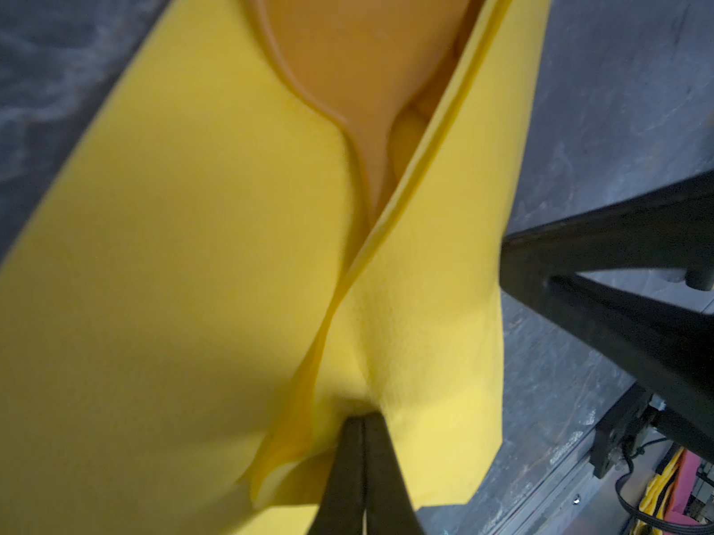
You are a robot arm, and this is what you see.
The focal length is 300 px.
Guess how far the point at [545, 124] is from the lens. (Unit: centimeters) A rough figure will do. It's roughly 10 centimeters from the lens.
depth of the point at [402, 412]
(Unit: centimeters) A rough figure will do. About 9 centimeters from the camera.
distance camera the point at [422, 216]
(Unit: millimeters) The depth is 75 millimeters.
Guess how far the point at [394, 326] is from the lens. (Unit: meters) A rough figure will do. I'd say 0.08 meters.
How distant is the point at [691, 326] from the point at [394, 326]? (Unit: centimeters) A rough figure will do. approx 8 centimeters
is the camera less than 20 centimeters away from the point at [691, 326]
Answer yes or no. yes
